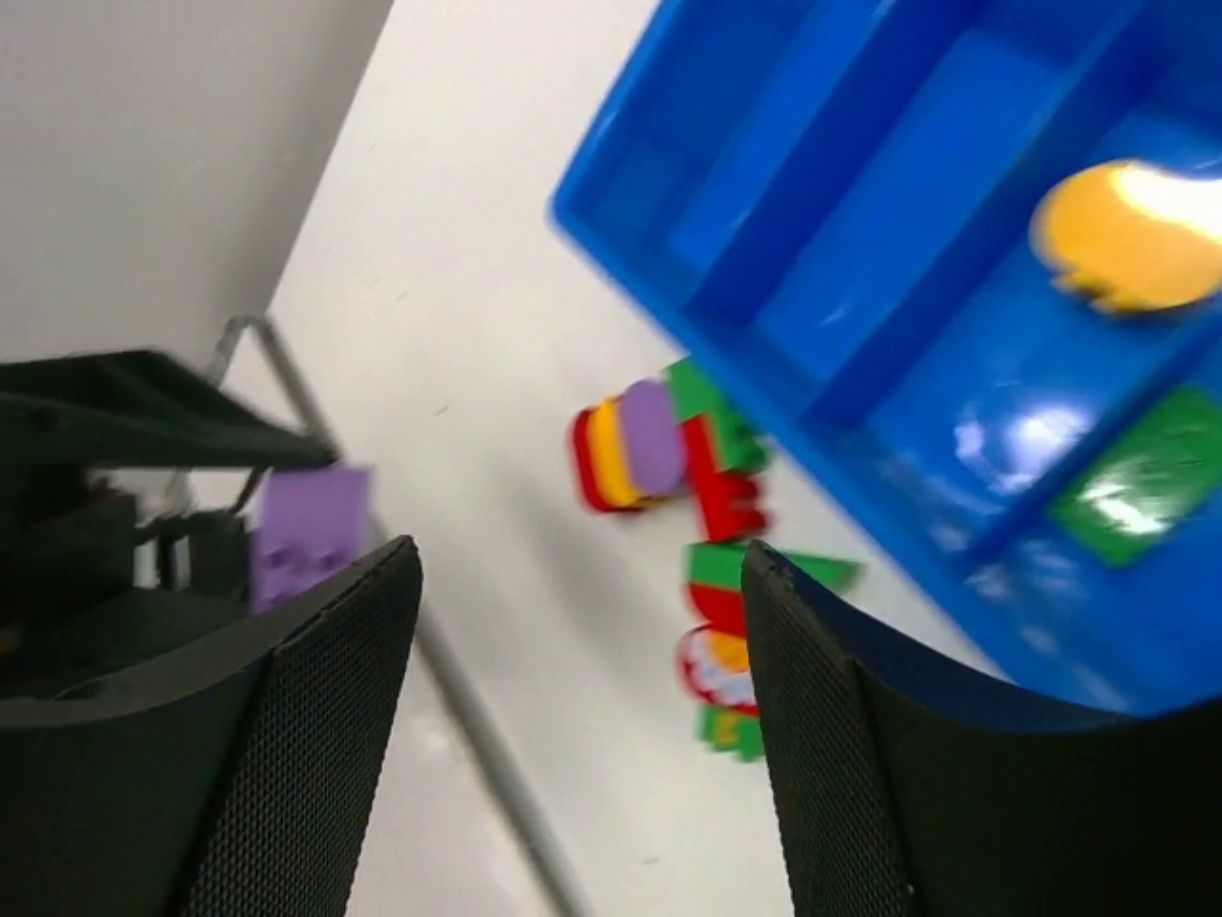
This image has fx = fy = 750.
From where the camera stands, is the purple oval lego or the green brick @ (1159,469) closer?
Answer:
green brick
The length of the purple oval lego is what, in inches? Just the number.
Answer:
2.5
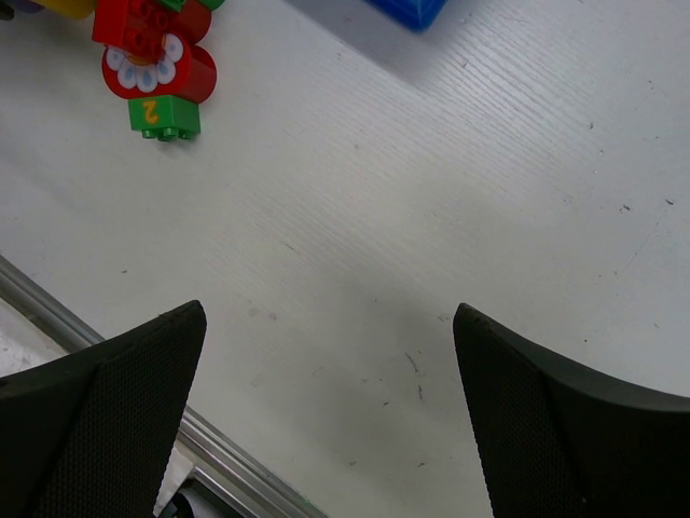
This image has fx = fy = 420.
The length of the green brick @ (164,118) is what, in inches? Just the number.
Answer:
1.6
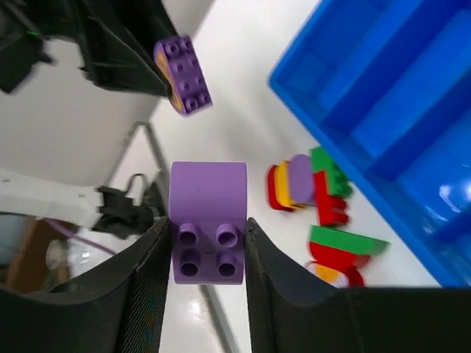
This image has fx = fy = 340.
The length of the purple lego @ (207,190) is what, in inches? Just the number.
Answer:
2.1
